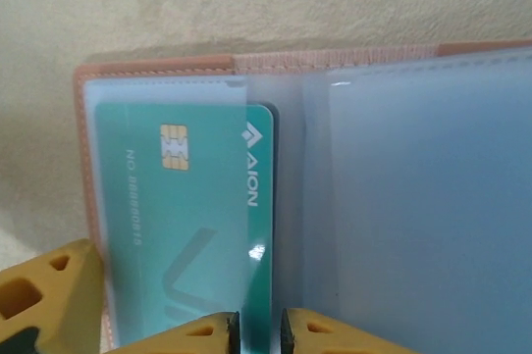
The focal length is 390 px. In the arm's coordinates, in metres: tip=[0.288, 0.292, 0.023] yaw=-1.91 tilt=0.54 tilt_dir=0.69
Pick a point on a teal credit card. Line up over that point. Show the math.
Teal credit card: pixel (186, 173)
Spot straight below the gripper: (264, 323)
Offset right in the picture ~ -0.021 m
Offset up in the picture ~ 0.037 m
Picture right, in the arm's axes = (cos(yaw), sin(yaw)) = (cos(-1.91), sin(-1.91)) = (-0.333, -0.943)
Picture up, in the arm's axes = (-sin(yaw), cos(yaw)) = (0.943, -0.333)
Move = offset right * picture right + offset up * picture up = -0.021 * (-0.333, -0.943) + 0.037 * (0.943, -0.333) = (0.042, 0.007) m
New position = tip + move = (0.288, 0.292) + (0.042, 0.007) = (0.330, 0.299) m
Length of the move = sqrt(0.042**2 + 0.007**2) = 0.043 m
Lined up before the move (within 0.02 m)? 0.043 >= 0.02, so no
